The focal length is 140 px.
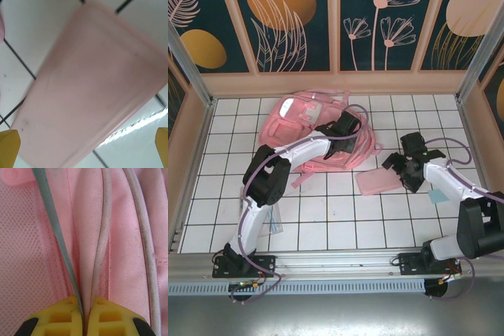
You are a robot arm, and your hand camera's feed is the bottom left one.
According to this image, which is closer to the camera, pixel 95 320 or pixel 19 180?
pixel 95 320

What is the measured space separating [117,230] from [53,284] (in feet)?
0.22

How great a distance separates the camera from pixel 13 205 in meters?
0.12

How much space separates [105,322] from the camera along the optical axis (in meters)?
0.06

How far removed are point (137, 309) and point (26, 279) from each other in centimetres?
8.6

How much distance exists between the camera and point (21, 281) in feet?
0.35

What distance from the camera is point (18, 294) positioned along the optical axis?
10.4 centimetres

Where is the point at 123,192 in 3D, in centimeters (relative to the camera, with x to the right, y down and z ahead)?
(3.3, -5.1, 11.9)

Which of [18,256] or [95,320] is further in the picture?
[18,256]

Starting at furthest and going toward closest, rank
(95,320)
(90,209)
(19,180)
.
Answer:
(19,180) > (90,209) > (95,320)

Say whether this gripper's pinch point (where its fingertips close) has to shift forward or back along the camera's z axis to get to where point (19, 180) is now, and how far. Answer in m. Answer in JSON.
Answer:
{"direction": "forward", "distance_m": 0.022}

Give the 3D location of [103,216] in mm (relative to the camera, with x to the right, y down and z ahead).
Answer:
(13, -24, 95)

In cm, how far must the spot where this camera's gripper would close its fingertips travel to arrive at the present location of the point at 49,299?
2.8

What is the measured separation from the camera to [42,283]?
4.19 inches

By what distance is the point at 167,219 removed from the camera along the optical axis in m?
0.12

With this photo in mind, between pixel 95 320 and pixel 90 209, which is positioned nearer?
pixel 95 320

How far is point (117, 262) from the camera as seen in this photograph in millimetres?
107

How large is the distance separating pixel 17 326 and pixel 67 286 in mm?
47

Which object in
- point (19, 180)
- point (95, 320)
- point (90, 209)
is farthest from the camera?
point (19, 180)

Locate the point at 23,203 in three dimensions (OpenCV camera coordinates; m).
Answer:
(-0.052, -0.041, 0.117)

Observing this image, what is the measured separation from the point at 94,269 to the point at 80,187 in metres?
0.06

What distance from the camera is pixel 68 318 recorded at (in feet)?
0.23

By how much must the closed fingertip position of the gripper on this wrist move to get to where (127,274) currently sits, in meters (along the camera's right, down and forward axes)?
(0.034, -0.017, 0.012)

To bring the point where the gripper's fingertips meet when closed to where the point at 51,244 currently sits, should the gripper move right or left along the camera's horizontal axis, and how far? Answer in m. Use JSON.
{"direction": "left", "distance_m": 0.025}

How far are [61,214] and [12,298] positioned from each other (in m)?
0.07

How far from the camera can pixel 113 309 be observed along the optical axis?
0.237ft
